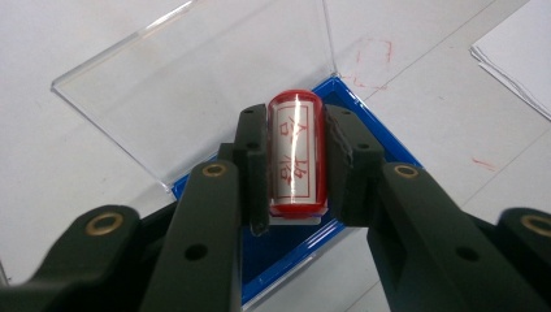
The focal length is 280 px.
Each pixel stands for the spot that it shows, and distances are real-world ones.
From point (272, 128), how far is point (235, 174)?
3.6 centimetres

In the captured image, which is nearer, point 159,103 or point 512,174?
point 512,174

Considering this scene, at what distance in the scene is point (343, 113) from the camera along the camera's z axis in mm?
106

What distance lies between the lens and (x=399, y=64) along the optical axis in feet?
0.689

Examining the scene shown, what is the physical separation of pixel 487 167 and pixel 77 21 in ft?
1.138

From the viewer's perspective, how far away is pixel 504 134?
186mm

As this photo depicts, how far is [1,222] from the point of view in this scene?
194 mm

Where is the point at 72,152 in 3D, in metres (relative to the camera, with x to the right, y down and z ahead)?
(-0.152, -0.003, 0.209)

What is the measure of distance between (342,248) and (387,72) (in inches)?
5.18

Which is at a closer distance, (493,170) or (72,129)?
(493,170)

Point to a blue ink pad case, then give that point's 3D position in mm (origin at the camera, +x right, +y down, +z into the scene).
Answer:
(391,141), at (72, -9, 173)

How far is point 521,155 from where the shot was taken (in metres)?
0.181

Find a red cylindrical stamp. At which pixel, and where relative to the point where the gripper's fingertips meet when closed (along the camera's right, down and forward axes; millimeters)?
(296, 156), offset (3, 5, -5)

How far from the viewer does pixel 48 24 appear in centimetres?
25.2

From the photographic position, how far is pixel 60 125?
0.712 feet

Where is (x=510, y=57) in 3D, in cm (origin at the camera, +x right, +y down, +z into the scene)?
(17.0, -7.1, 20.2)

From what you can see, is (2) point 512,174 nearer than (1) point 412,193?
No

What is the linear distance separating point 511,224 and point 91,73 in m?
0.165

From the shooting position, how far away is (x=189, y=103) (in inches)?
8.42
